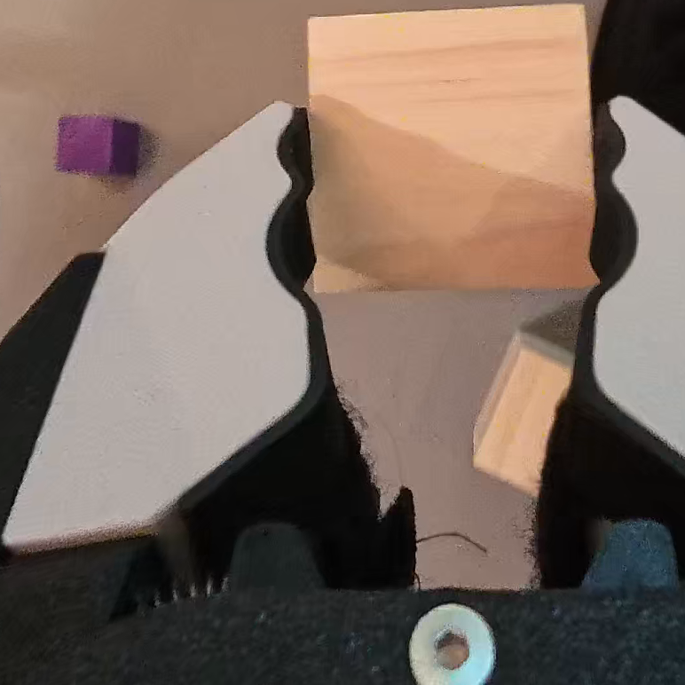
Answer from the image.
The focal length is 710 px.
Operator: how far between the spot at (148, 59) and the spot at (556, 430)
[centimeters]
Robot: about 20.3 centimeters
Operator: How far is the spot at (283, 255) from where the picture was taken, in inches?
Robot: about 3.8 inches
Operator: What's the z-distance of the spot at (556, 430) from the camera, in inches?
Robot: about 9.0 inches
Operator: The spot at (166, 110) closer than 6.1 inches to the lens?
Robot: no
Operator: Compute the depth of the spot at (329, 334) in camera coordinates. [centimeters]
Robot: about 27.8 centimeters
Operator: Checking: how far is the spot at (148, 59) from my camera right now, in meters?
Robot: about 0.274 meters
